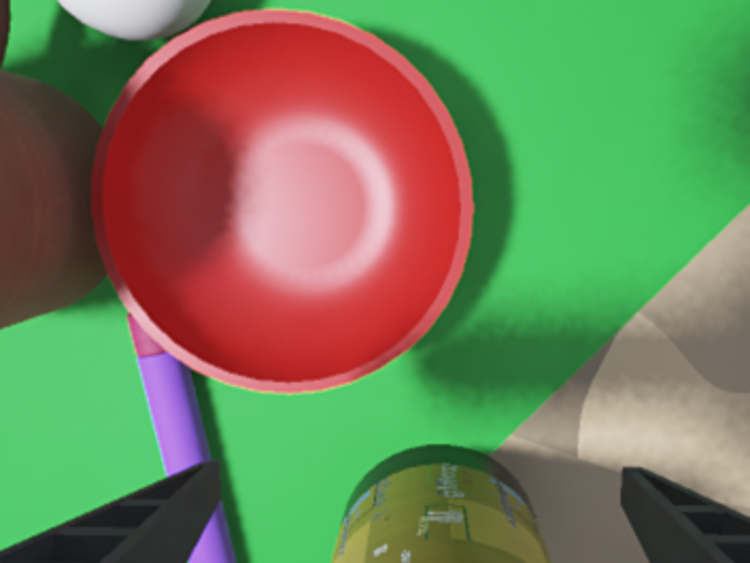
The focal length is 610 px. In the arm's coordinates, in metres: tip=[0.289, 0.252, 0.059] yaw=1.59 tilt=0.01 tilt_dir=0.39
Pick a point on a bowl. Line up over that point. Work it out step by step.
Bowl: at (281, 200)
Going straight down, the gripper lands at: (420, 362)
Gap right in the picture ≈ -0.042 m
Gap up in the picture ≈ 0.053 m
Picture right, in the arm's axes = (cos(yaw), sin(yaw)) = (cos(1.59), sin(1.59)) = (-0.019, 1.000)
Picture up, in the arm's axes = (-sin(yaw), cos(yaw)) = (-1.000, -0.019)
Move = gap right * picture right + gap up * picture up = -0.042 * (-0.019, 1.000) + 0.053 * (-1.000, -0.019) = (-0.052, -0.043) m
New position = tip + move = (0.289, 0.252) + (-0.052, -0.043) = (0.237, 0.209) m
Length of the move = sqrt((-0.052)^2 + (-0.043)^2) = 0.067 m
Lined up already (within 0.02 m)? 0.067 >= 0.02, so no
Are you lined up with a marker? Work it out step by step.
Marker: at (217, 542)
Going straight down, the gripper lands at: (420, 362)
Gap right in the picture ≈ -0.064 m
Gap up in the picture ≈ -0.056 m
Picture right, in the arm's axes = (cos(yaw), sin(yaw)) = (cos(1.59), sin(1.59)) = (-0.019, 1.000)
Picture up, in the arm's axes = (-sin(yaw), cos(yaw)) = (-1.000, -0.019)
Move = gap right * picture right + gap up * picture up = -0.064 * (-0.019, 1.000) + (-0.056) * (-1.000, -0.019) = (0.057, -0.063) m
New position = tip + move = (0.289, 0.252) + (0.057, -0.063) = (0.346, 0.189) m
Length of the move = sqrt(0.057^2 + (-0.063)^2) = 0.085 m
Lined up (within 0.02 m)? 0.085 >= 0.02, so no
